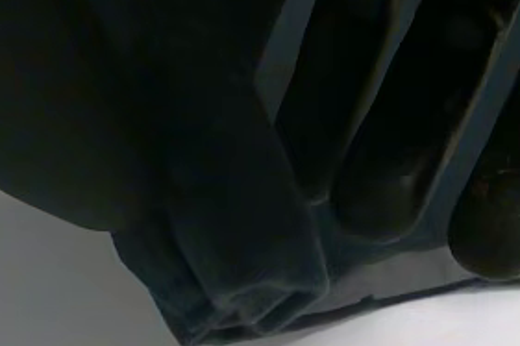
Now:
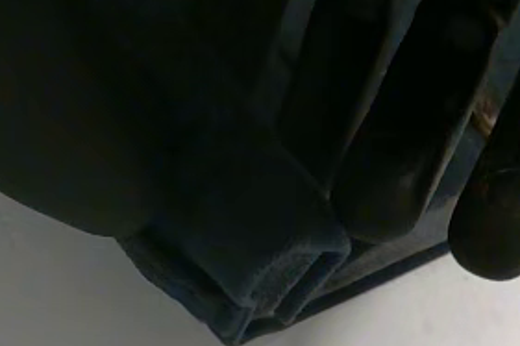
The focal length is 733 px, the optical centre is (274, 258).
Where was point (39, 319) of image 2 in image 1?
out of view
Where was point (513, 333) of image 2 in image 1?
out of view
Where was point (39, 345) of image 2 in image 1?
out of view
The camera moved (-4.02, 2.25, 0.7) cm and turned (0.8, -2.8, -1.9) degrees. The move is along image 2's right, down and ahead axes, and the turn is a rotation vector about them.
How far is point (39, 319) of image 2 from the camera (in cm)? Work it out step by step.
In image 1: out of view, so can't triangulate
Estimated depth ≈ 14.7 cm
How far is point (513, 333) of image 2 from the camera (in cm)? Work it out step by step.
In image 1: out of view, so can't triangulate
Estimated depth ≈ 22.7 cm
